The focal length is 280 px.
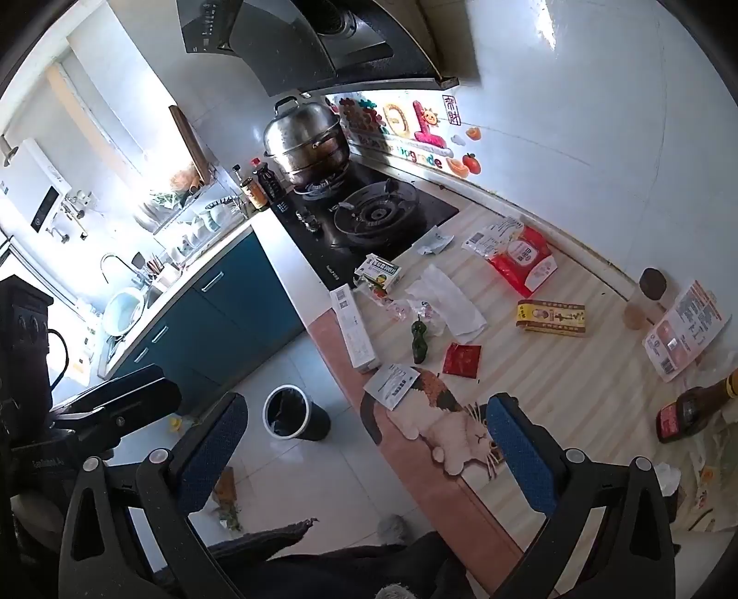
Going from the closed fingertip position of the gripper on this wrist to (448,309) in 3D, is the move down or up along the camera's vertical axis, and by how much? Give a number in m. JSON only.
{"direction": "up", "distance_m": 0.041}

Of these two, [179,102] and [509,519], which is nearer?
[509,519]

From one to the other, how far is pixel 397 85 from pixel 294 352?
1467 millimetres

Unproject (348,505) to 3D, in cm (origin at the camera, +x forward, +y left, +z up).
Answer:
(106.3, 9.0, -86.3)

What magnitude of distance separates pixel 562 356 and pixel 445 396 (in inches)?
9.14

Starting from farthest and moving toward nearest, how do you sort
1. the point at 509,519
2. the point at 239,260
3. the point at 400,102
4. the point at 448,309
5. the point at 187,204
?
the point at 239,260, the point at 187,204, the point at 400,102, the point at 448,309, the point at 509,519

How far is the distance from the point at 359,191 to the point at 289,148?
0.975ft

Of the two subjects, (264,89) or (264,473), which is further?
(264,473)

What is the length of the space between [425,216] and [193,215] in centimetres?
108.7

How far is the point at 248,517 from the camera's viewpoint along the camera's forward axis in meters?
1.15

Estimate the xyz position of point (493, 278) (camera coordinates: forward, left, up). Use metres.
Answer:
(0.574, -0.267, 0.072)

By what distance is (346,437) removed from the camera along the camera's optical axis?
1261 mm

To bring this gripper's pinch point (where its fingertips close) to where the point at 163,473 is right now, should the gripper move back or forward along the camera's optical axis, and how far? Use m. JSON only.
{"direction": "back", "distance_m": 0.072}

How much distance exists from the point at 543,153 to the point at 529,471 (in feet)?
1.90

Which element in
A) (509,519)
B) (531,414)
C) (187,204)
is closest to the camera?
(509,519)

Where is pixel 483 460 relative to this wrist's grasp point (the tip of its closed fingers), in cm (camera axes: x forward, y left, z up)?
(27.0, -18.6, -20.7)

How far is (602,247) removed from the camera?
0.43 metres

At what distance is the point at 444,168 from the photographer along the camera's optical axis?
0.75 m

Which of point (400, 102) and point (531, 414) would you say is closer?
point (531, 414)

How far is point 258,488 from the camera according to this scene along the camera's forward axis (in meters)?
1.24

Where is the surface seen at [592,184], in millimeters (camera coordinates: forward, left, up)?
(363, -406, 231)

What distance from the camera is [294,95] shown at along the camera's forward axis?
911 millimetres

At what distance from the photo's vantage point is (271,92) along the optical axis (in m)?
0.76

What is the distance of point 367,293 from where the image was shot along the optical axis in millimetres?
672

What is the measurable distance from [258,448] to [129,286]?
1231 millimetres

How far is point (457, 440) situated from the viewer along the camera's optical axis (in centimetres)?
43.6

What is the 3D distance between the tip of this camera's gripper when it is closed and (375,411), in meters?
0.41
